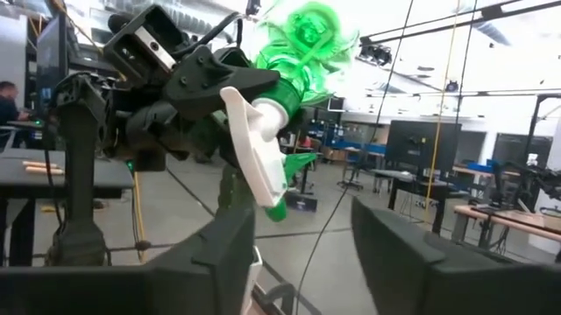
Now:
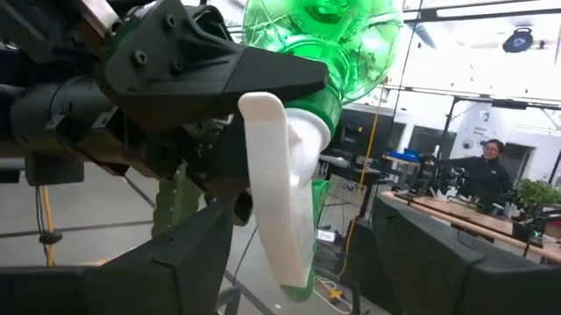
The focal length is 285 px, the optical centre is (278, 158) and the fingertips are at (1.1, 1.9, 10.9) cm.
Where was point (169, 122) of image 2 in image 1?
[200, 114]
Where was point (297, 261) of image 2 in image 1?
[265, 188]
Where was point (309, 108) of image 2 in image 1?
[271, 98]
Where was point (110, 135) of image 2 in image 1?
[174, 128]
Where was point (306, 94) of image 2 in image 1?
[269, 90]
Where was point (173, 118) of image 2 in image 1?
[202, 112]
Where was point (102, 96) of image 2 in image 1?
[171, 107]
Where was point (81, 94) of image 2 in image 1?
[161, 108]
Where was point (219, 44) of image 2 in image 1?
[226, 68]
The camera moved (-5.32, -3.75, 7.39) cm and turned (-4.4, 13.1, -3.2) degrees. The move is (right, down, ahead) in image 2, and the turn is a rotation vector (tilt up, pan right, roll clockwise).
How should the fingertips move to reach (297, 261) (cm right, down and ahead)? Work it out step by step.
Same point in image 1: (265, 188)
Lens distortion: small
With the camera's turn undone = (265, 188) rotated by (4.4, -13.1, 3.2) degrees = (197, 164)
Parallax in x = 197 − 297 = -100 px
Pixels from centre = 197 − 278 = -81 px
Depth = (focal length × move right − pixels from centre × move ahead) / parallax = (285 × (-5.32) − (-81) × 7.39) / (-100) = (-1516.2 − (-598.59)) / (-100) = -917.61 / (-100) = 9.2 cm
Right of the camera = (x − centre x) × depth / focal length = (297 − 278) × 9.2 / 285 = 0.6 cm
Down from the camera = (y − centre y) × depth / focal length = (261 − 158) × 9.2 / 285 = 3.3 cm
Offset = (right, down, depth) − fingertips = (0.6, 3.3, 9.2) − (1.1, 1.9, 10.9) = (-0.5, 1.4, -1.7) cm
Between the fingers? yes
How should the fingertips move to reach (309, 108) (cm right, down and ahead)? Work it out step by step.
Same point in image 1: (271, 98)
Lens distortion: small
With the camera's turn undone = (271, 98) rotated by (4.4, -13.1, 3.2) degrees = (208, 70)
Parallax in x = 208 − 309 = -101 px
Pixels from centre = 208 − 278 = -70 px
Depth = (focal length × move right − pixels from centre × move ahead) / parallax = (285 × (-5.32) − (-70) × 7.39) / (-101) = (-1516.2 − (-517.3)) / (-101) = -998.9 / (-101) = 9.9 cm
Right of the camera = (x − centre x) × depth / focal length = (309 − 278) × 9.9 / 285 = 1.1 cm
Down from the camera = (y − centre y) × depth / focal length = (108 − 158) × 9.9 / 285 = -1.7 cm
Offset = (right, down, depth) − fingertips = (1.1, -1.7, 9.9) − (1.1, 1.9, 10.9) = (0.0, -3.6, -1.0) cm
Between the fingers? no
